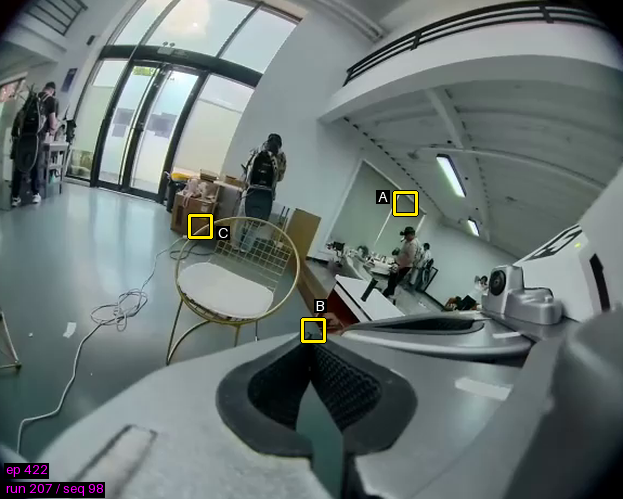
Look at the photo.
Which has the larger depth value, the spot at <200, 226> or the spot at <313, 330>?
The spot at <200, 226>.

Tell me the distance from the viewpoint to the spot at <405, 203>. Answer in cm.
Approx. 419 cm.

